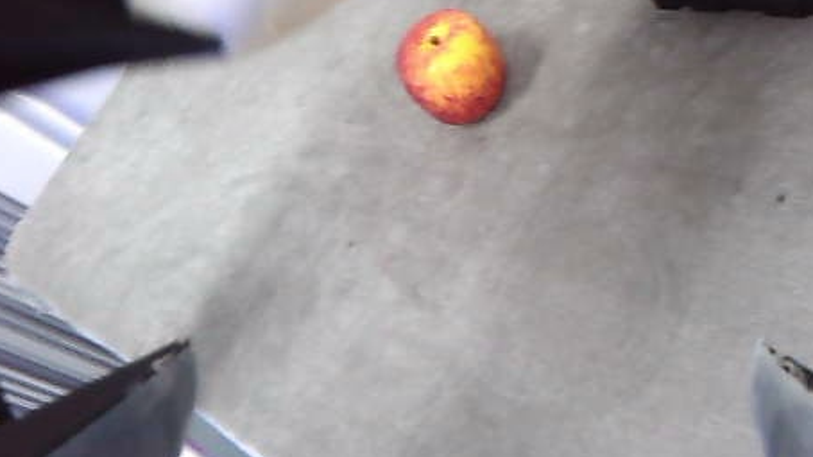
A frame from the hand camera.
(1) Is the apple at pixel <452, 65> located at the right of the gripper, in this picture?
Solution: no
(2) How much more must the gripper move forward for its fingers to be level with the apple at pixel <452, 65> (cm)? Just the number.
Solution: 40.9
